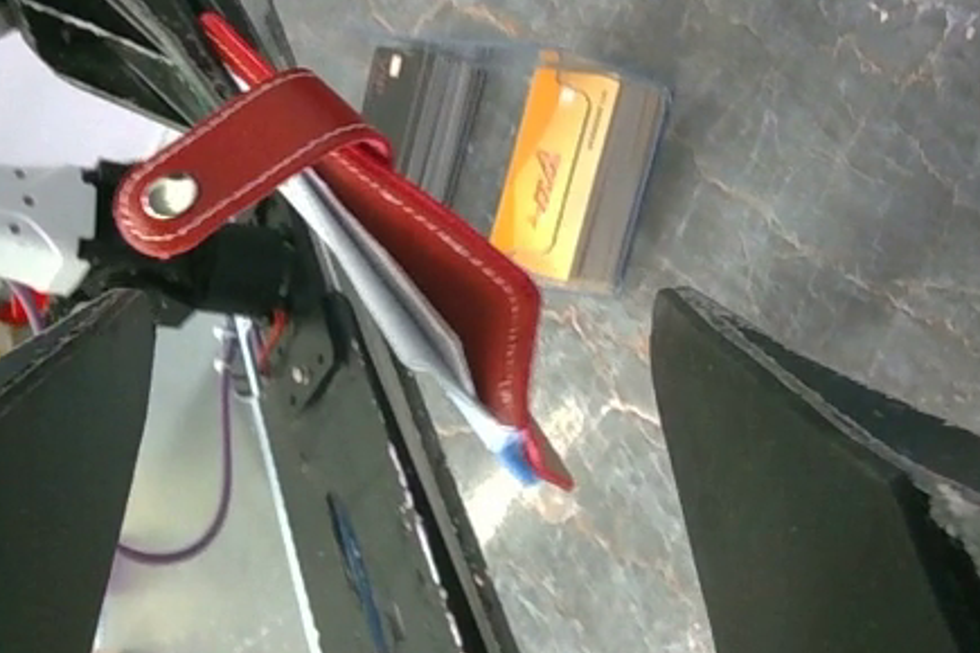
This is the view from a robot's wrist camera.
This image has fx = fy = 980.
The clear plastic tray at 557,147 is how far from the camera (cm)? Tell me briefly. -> Depth: 41.0cm.
